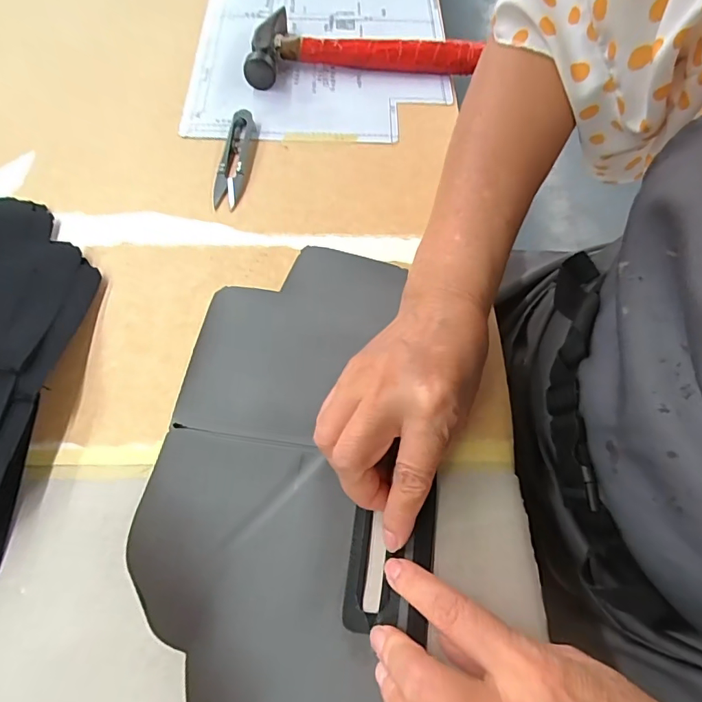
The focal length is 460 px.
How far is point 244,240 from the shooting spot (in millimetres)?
351

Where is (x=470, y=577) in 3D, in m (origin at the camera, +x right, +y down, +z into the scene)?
(0.067, 0.127, 0.256)

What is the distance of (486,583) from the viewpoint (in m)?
0.25

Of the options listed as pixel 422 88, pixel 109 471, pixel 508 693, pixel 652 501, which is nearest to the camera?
pixel 508 693

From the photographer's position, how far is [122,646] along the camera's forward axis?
23.6 cm

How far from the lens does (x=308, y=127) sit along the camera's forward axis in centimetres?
40.5

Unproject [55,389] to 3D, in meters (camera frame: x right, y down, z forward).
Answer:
(-0.186, 0.024, 0.292)

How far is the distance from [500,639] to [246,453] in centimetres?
16.4

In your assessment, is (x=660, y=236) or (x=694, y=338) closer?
(x=694, y=338)

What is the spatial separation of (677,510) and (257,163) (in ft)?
1.22

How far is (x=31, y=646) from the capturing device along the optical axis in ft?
0.77

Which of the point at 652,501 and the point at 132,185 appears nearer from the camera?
the point at 652,501

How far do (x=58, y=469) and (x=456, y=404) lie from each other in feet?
0.76

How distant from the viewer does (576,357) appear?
29.5 cm

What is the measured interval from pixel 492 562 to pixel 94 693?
0.707ft

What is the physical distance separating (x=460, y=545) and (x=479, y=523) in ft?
0.05

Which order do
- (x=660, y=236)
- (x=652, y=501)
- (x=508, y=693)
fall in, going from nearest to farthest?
(x=508, y=693) < (x=660, y=236) < (x=652, y=501)

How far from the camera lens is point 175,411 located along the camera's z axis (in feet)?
0.94

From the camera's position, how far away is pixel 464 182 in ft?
0.96

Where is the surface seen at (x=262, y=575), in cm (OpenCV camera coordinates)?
(-4.8, 12.1, 24.8)

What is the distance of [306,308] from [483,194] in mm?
139

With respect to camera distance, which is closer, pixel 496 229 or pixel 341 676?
pixel 341 676

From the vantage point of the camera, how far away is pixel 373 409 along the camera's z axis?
233 mm
